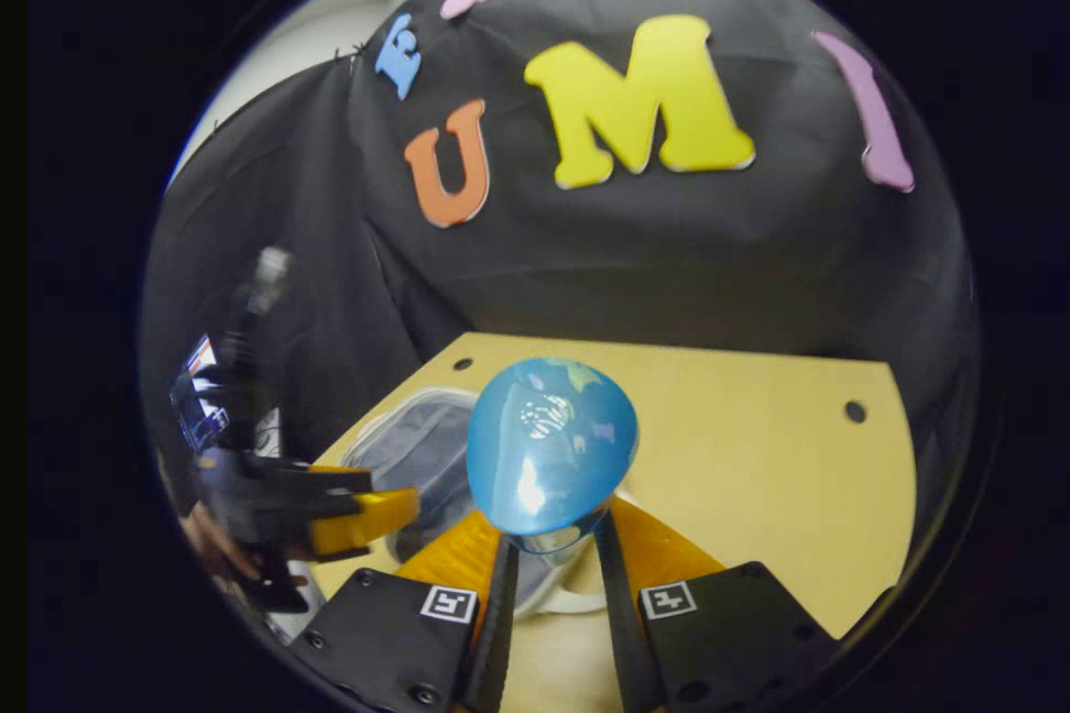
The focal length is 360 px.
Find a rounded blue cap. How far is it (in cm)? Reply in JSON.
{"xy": [553, 429], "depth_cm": 8.8}
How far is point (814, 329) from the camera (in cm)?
54.4
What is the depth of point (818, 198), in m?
0.394
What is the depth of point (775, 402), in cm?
47.4
